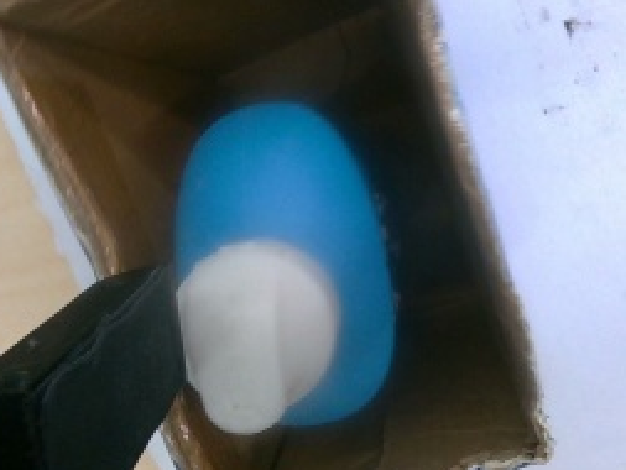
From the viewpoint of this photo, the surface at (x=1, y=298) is 0.36 metres away.
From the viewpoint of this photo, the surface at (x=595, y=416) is 0.28 metres away.
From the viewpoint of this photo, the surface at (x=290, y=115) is 0.13 metres away.
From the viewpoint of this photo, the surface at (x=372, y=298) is 0.13 metres away.
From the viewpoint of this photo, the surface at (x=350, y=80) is 0.28 metres away.
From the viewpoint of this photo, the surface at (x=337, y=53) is 0.28 metres away.
